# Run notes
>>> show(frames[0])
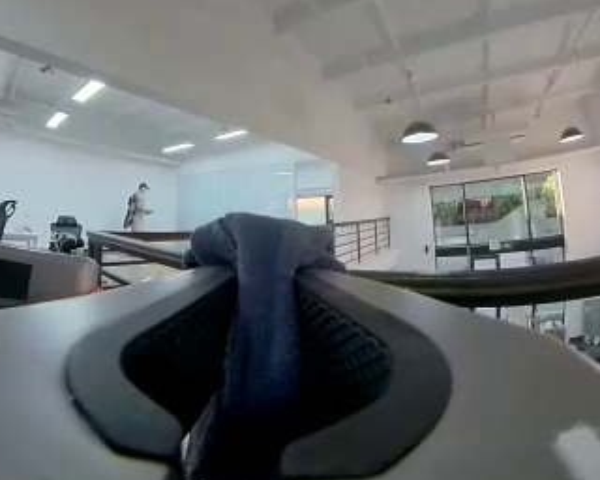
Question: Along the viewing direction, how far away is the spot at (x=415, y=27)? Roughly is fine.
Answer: 2.7 m.

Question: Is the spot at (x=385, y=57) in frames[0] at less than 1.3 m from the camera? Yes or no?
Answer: No.

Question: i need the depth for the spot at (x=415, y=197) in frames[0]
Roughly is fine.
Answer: 6.7 m.

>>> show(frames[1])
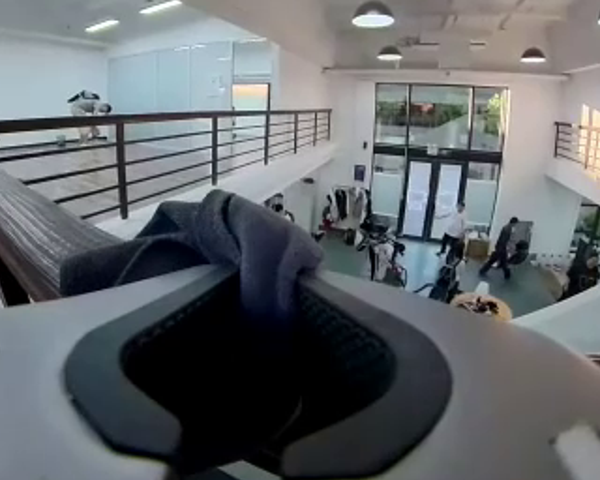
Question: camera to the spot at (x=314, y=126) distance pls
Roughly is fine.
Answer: 5.4 m.

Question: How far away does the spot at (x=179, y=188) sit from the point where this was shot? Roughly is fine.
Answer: 2.4 m.

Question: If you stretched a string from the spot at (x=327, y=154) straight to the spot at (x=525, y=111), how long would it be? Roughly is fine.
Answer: 4.4 m.

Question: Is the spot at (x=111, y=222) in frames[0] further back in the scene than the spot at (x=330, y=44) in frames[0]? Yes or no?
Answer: Yes.

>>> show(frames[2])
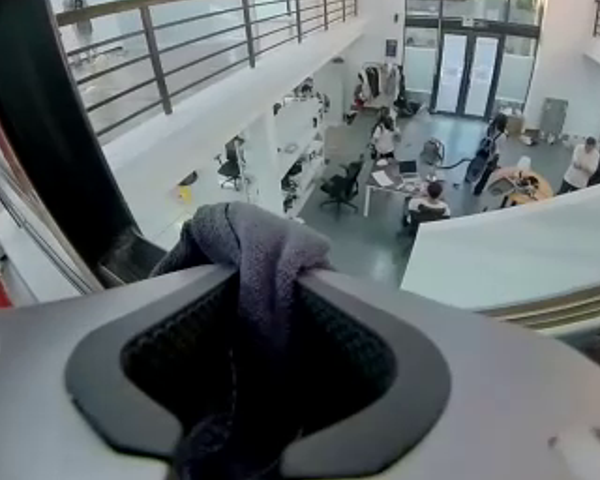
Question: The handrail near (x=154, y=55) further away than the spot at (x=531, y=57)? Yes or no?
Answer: No.

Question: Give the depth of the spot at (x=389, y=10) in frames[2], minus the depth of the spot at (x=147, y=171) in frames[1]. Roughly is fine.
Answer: 2.4 m.

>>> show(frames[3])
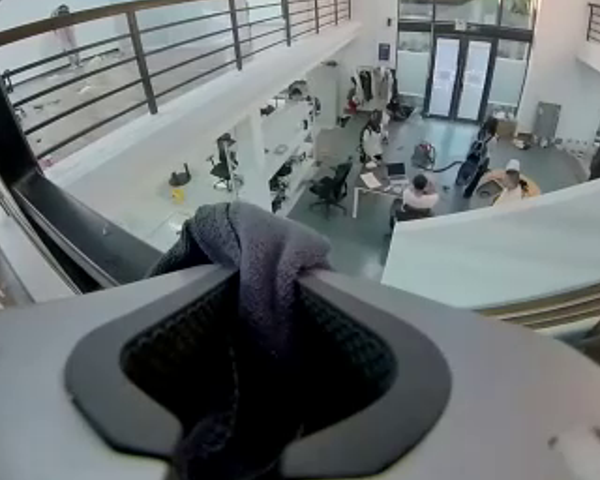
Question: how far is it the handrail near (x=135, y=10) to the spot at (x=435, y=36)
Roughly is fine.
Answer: 6.1 m.

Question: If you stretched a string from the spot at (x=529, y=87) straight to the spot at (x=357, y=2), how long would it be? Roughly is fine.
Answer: 4.3 m.

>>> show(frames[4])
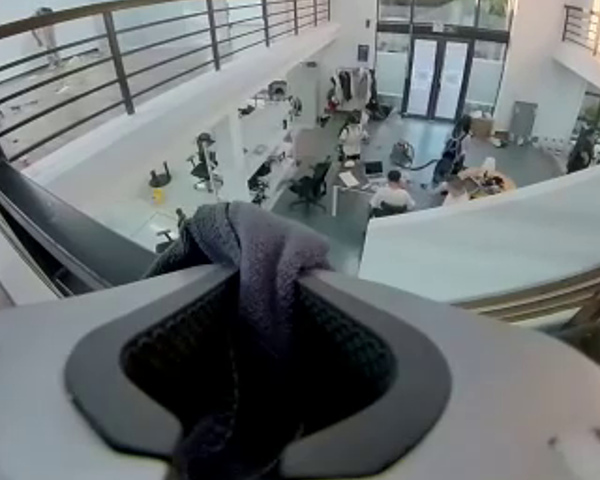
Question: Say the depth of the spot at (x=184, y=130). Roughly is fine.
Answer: 1.9 m.

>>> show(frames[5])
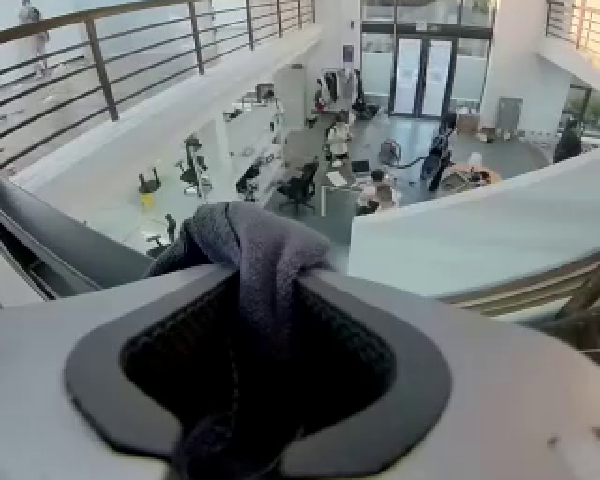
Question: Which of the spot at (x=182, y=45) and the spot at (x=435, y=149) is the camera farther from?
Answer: The spot at (x=435, y=149).

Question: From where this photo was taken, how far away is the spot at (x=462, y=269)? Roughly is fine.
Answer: 2.0 m.

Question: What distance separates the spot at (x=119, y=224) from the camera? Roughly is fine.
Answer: 4.6 m.

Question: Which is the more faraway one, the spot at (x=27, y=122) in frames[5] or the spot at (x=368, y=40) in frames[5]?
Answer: The spot at (x=368, y=40) in frames[5].

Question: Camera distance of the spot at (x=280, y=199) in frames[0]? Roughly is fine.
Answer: 5.5 m.

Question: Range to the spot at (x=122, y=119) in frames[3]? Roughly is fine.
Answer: 1.5 m.

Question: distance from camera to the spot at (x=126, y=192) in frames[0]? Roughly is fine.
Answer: 5.9 m.

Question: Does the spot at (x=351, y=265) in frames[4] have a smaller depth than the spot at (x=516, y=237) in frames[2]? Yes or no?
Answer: No.

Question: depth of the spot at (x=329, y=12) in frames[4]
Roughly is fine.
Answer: 4.7 m.

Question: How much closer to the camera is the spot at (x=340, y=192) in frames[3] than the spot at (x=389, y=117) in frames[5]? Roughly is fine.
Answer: 2.1 m.

